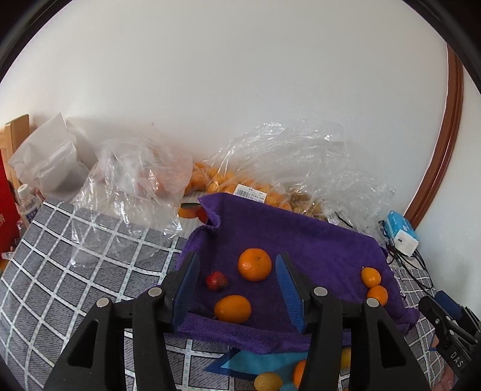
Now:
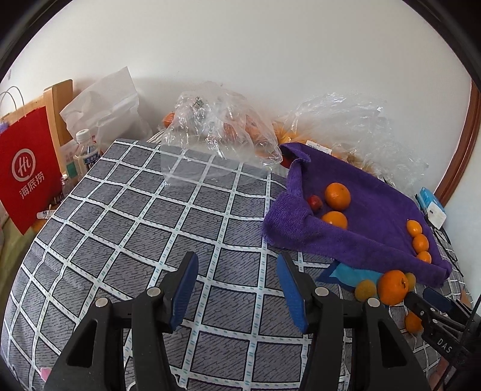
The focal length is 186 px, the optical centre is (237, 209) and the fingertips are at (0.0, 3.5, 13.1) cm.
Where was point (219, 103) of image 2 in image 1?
[134, 156]
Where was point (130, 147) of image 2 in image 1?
[53, 211]
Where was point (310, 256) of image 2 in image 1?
[200, 344]
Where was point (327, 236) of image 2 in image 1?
[213, 333]
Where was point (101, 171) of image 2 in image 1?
[32, 237]
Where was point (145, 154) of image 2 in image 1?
[64, 220]
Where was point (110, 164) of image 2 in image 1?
[38, 230]
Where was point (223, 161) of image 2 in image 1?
[127, 228]
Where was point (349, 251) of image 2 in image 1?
[249, 343]
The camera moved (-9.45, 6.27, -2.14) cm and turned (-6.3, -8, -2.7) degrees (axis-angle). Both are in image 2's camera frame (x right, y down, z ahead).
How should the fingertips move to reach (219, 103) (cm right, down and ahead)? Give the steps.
Same point in image 1: (134, 156)
Lens distortion: too large to triangulate
Depth by eye: about 28.2 cm
Right of the camera: about -3.2 cm
Down from the camera: about -18.1 cm
From the fingertips = (right, down, depth) - fingertips = (-3.2, -18.1, 28.2) - (0.0, 3.5, 13.1) = (-3.2, -21.6, 15.1) cm
If I closed now, would that point be between the fingertips? no
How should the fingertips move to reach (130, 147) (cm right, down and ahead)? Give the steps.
Same point in image 1: (53, 211)
Lens distortion: too large to triangulate
Depth by eye: about 23.7 cm
Right of the camera: about -16.4 cm
Down from the camera: about -9.4 cm
From the fingertips = (right, down, depth) - fingertips = (-16.4, -9.4, 23.7) - (0.0, 3.5, 13.1) = (-16.4, -12.9, 10.6) cm
If I closed now, would that point be between the fingertips? no
